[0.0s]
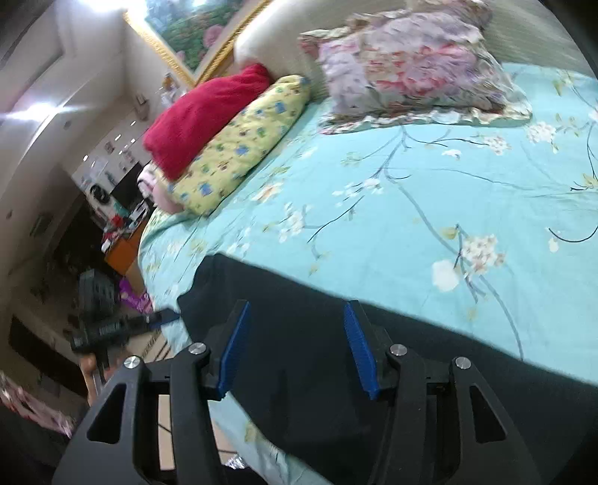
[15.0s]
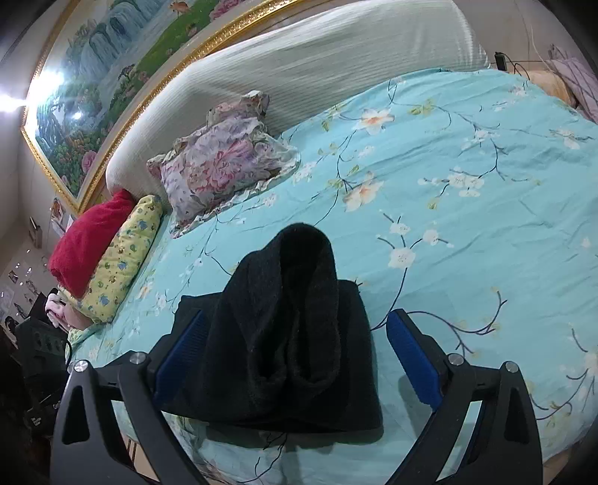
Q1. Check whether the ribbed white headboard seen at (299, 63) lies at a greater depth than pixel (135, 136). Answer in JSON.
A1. {"result": false}

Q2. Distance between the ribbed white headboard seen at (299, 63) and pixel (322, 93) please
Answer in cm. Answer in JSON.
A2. {"result_cm": 10.7}

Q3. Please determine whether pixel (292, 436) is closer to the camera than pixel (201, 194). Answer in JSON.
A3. {"result": true}

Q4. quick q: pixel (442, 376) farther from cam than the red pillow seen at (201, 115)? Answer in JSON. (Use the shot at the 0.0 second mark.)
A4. {"result": false}

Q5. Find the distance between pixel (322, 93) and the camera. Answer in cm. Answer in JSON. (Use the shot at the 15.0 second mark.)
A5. {"result_cm": 49.9}

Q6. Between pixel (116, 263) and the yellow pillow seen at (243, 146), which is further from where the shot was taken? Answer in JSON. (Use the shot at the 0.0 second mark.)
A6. {"result": "pixel (116, 263)"}

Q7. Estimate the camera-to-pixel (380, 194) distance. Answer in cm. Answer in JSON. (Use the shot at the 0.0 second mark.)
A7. {"result_cm": 27.4}

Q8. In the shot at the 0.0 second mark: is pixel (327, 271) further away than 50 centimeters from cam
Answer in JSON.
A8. {"result": false}

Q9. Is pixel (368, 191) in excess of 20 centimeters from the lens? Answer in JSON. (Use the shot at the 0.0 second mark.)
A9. {"result": true}

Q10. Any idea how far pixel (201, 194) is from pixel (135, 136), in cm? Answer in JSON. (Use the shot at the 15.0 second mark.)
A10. {"result_cm": 38.6}

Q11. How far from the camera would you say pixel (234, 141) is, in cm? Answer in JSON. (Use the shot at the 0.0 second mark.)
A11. {"result_cm": 54.3}

